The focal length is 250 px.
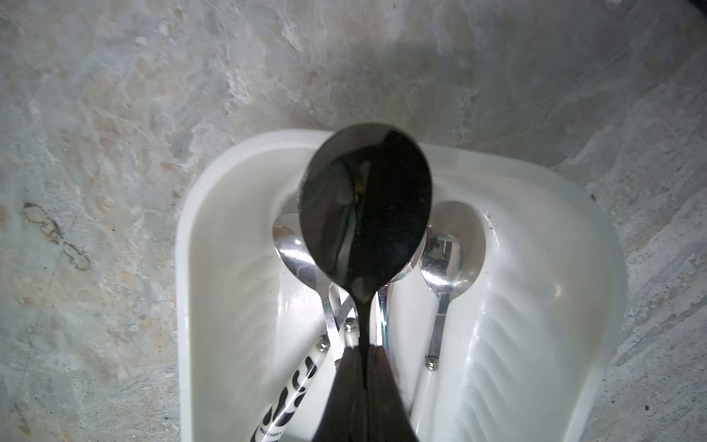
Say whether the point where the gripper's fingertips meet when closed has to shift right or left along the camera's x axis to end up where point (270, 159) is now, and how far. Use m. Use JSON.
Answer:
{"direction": "left", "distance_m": 0.037}

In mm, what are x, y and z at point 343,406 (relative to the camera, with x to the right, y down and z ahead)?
(-4, 46, 65)

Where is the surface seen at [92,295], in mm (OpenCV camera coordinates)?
(-194, 53, 181)

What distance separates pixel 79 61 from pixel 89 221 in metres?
0.09

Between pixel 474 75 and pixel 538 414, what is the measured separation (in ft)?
0.52

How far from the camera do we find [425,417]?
17.6 centimetres

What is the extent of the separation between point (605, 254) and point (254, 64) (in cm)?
18.1

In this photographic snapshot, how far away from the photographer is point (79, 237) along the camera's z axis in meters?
0.17

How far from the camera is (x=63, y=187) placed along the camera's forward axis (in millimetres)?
163

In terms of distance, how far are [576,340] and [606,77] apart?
12.6 centimetres

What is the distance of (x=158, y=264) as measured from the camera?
171 mm

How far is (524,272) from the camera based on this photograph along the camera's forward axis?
0.13 meters

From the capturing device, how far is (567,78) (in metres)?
0.13

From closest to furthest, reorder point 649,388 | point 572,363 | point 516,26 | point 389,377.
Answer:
point 389,377 < point 572,363 < point 516,26 < point 649,388

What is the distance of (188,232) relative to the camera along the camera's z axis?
10.0 cm

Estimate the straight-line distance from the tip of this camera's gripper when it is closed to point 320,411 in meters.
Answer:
0.13

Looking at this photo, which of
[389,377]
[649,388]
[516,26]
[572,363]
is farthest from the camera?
[649,388]

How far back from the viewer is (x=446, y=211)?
0.14m

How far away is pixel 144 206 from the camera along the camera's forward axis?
0.533ft

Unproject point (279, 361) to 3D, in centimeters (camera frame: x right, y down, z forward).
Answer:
(-5.6, 9.6, 17.7)

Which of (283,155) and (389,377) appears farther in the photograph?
(283,155)

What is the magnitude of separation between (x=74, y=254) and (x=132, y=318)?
0.184 ft

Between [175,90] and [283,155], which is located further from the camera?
[175,90]

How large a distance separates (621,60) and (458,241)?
11.9 cm

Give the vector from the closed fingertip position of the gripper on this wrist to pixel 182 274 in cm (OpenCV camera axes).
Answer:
(-7.4, -2.9, 0.8)

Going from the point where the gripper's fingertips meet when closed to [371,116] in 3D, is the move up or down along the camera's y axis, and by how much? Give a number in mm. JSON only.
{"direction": "up", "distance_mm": 105}
